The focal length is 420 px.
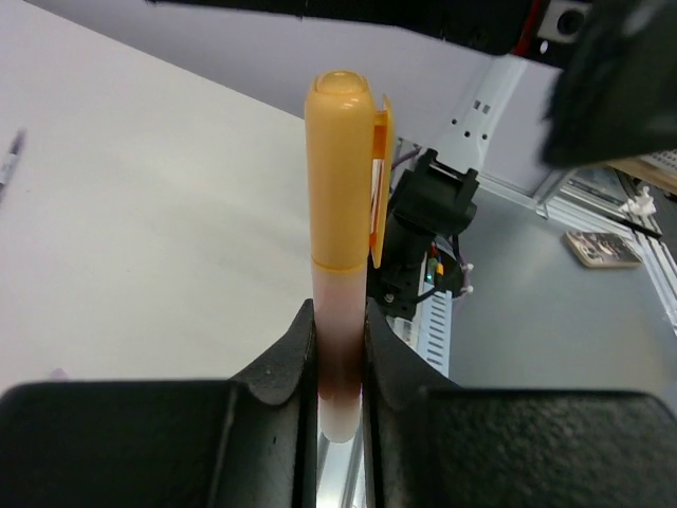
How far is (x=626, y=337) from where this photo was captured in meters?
0.585

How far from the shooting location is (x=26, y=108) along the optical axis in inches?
20.06

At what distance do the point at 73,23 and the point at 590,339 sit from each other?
0.933 metres

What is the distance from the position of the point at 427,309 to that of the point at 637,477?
1.564 feet

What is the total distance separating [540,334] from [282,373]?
52.6 centimetres

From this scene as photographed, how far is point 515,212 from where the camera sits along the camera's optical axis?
72.2 cm

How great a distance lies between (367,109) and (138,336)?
0.357 metres

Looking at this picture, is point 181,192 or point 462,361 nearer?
point 462,361

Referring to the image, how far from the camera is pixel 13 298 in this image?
35.1 cm

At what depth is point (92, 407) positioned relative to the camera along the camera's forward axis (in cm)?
3.4

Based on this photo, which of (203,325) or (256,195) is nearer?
(203,325)

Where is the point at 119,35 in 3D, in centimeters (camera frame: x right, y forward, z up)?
(-40.7, 74.0, 39.7)

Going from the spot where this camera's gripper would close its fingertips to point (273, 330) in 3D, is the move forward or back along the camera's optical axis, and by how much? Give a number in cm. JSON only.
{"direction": "forward", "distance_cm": 26.3}

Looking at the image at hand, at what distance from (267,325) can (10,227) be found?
0.264 m

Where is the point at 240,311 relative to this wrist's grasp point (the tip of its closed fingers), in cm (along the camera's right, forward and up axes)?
(-10.2, 26.6, -3.7)

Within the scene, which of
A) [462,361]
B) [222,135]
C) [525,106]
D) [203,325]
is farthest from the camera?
[525,106]

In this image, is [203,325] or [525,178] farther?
[525,178]

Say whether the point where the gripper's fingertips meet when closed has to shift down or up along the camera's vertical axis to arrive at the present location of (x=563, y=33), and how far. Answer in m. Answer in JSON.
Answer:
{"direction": "up", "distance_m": 0.077}

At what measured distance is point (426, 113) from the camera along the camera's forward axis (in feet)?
2.389

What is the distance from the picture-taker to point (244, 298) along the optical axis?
42.7 cm

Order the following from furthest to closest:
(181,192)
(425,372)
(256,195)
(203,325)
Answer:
(256,195) > (181,192) > (203,325) > (425,372)

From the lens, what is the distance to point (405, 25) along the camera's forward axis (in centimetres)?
12.5

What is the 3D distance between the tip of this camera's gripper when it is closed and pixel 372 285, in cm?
33.6

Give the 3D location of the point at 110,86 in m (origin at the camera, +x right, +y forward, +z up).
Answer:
(-0.338, 0.594, 0.245)

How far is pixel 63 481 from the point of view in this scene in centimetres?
3.0

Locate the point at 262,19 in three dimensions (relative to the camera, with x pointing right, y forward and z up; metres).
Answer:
(-0.134, 0.677, 0.389)

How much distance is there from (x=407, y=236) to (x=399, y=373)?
0.404 metres
